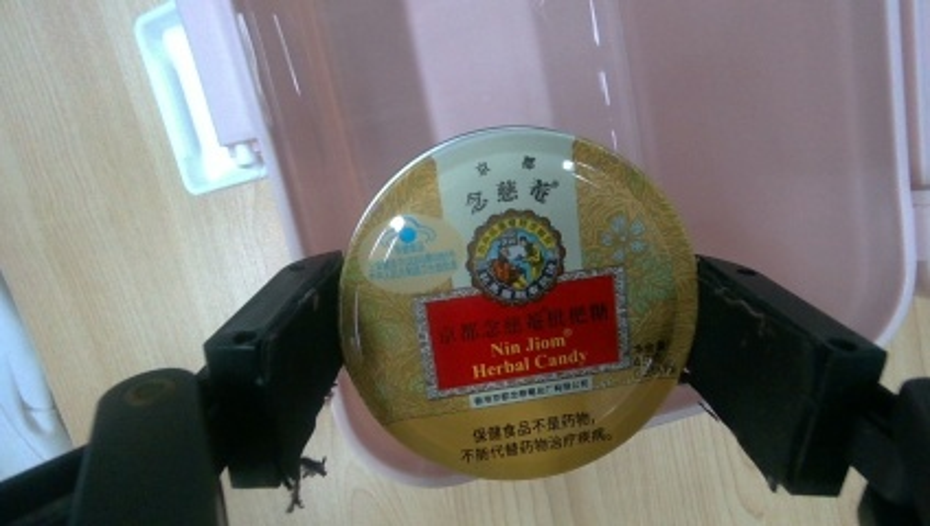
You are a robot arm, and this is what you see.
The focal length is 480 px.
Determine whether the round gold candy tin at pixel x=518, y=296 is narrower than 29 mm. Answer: no
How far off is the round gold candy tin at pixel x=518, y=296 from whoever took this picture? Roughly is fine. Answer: ~8 cm
